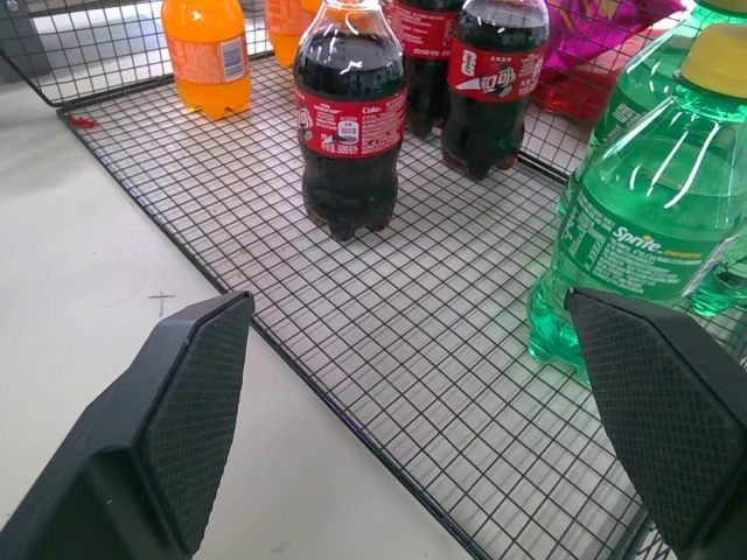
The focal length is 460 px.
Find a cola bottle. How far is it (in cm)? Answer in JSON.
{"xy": [348, 67], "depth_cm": 23.7}
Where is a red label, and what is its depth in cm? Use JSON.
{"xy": [483, 75], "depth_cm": 29.6}
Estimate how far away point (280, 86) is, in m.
0.460
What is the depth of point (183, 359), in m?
0.069
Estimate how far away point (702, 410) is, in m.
0.062
